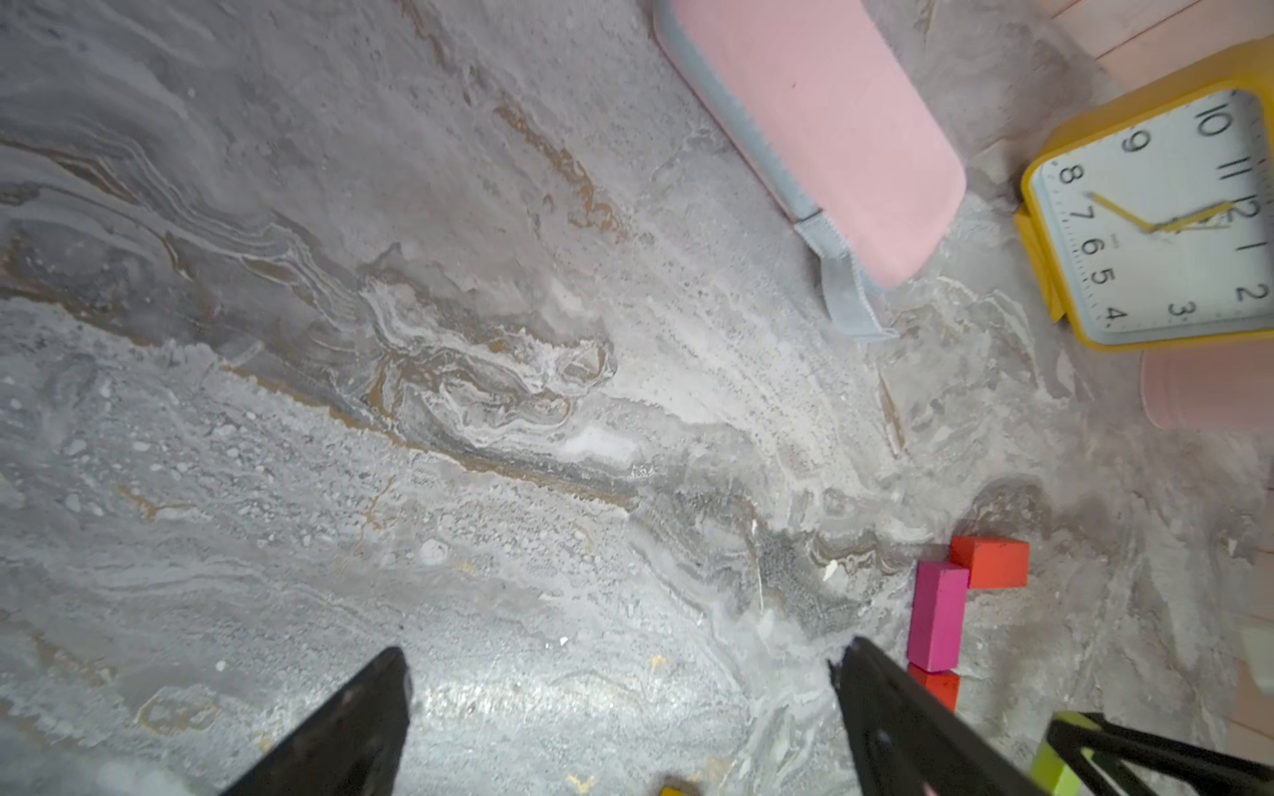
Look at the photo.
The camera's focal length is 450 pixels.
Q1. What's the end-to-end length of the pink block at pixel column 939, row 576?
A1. 0.064 meters

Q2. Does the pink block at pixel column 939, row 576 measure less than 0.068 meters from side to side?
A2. yes

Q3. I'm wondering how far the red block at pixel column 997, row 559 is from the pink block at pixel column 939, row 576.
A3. 0.054 meters

